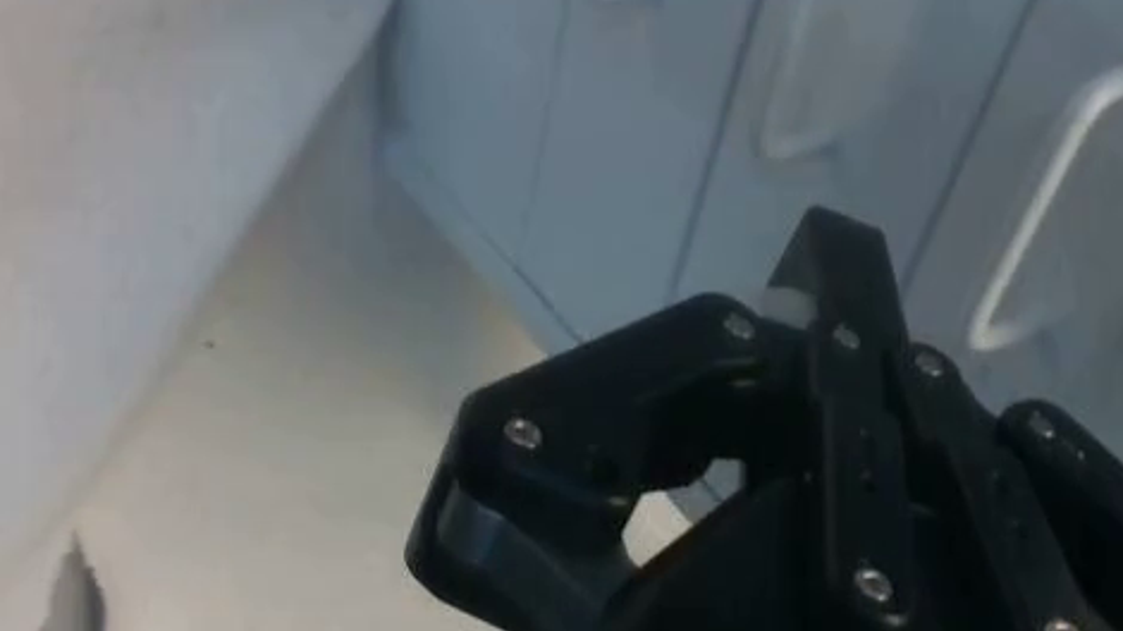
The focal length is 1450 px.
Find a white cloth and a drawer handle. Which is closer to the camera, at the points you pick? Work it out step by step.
White cloth: pixel (101, 70), depth ≈ 47.6 cm
Drawer handle: pixel (851, 32), depth ≈ 34.6 cm
Comparison: 34.6 < 47.6
Closer: drawer handle
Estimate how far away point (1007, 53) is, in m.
0.316
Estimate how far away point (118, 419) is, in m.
0.559
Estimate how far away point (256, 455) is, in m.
0.643
